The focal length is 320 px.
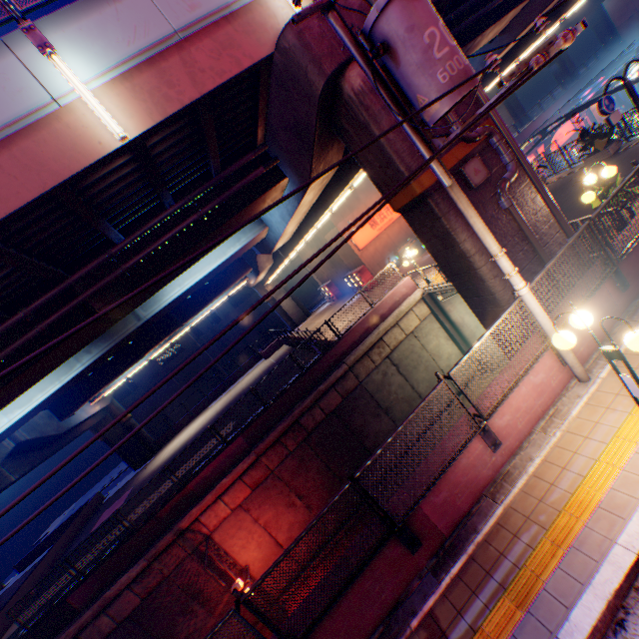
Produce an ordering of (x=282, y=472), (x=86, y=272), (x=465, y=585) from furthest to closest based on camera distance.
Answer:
1. (x=282, y=472)
2. (x=86, y=272)
3. (x=465, y=585)

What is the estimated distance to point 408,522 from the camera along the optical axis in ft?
17.7

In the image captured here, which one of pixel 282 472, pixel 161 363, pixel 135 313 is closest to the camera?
pixel 135 313

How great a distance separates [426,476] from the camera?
532cm

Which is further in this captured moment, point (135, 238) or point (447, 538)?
point (135, 238)

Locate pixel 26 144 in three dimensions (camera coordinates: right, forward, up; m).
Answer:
(-5.42, 5.91, 3.24)

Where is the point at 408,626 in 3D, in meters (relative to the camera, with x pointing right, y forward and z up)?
(1.38, 4.92, -4.73)

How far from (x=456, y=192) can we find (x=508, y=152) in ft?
11.9

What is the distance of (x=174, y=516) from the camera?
14.2 m

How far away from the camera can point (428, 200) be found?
25.0 ft

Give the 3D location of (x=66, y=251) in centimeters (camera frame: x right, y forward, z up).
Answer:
(-660, 834, 178)

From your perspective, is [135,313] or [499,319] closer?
[499,319]

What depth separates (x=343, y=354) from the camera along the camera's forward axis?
16.6m

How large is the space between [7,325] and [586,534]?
41.5 ft

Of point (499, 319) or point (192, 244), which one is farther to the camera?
point (192, 244)

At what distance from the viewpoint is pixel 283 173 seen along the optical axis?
423 inches

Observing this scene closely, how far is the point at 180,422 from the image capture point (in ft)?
113

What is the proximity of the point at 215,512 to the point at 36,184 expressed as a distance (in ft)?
46.3

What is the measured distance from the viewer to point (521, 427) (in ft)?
20.1

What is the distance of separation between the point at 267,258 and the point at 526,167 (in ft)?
61.8

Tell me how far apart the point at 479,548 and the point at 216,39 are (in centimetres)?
1101

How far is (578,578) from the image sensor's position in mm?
4066

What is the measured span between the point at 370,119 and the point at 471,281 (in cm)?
465
